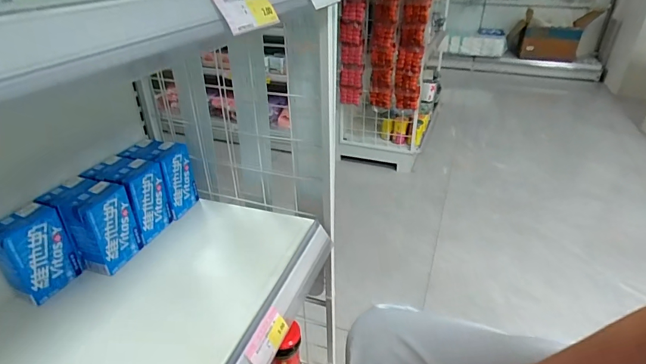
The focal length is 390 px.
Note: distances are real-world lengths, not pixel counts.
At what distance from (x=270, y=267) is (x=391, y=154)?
1.263 m

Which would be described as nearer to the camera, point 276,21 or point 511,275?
point 276,21

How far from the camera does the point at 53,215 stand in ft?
1.575

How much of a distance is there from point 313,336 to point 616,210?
4.954 feet

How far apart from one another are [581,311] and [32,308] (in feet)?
4.569

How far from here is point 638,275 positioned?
4.128 ft

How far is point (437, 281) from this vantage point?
1.209 meters

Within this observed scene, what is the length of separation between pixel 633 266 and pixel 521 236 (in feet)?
1.101

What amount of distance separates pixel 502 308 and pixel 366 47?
1057 mm

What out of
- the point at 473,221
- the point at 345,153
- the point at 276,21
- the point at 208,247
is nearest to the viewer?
the point at 276,21

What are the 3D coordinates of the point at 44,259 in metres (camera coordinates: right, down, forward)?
(-0.337, 0.093, 0.477)

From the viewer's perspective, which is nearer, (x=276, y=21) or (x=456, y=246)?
(x=276, y=21)

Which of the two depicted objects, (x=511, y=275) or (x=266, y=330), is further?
(x=511, y=275)

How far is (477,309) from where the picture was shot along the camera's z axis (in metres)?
1.197

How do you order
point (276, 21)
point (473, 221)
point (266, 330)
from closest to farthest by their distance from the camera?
point (276, 21) → point (266, 330) → point (473, 221)

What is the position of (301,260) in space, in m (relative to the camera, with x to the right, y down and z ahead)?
(-0.030, 0.110, 0.552)

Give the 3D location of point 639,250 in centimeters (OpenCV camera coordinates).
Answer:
(108.9, 23.5, 135.7)

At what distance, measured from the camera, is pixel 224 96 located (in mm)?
580

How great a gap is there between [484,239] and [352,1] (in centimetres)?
98.8

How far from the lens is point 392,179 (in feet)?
5.690

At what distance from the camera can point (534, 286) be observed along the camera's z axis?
1253 millimetres

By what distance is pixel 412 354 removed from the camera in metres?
0.390

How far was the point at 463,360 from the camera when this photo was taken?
37.9cm
